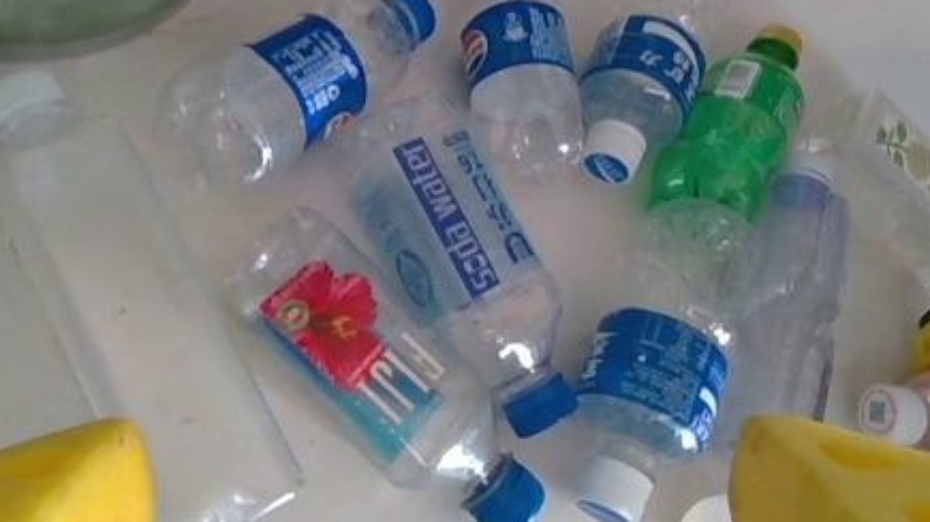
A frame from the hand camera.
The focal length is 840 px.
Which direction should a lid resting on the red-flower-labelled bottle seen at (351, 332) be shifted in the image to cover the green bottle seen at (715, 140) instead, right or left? Right
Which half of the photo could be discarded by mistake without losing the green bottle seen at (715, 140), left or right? Left
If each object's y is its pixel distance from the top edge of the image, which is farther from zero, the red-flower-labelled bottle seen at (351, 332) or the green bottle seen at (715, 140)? The red-flower-labelled bottle
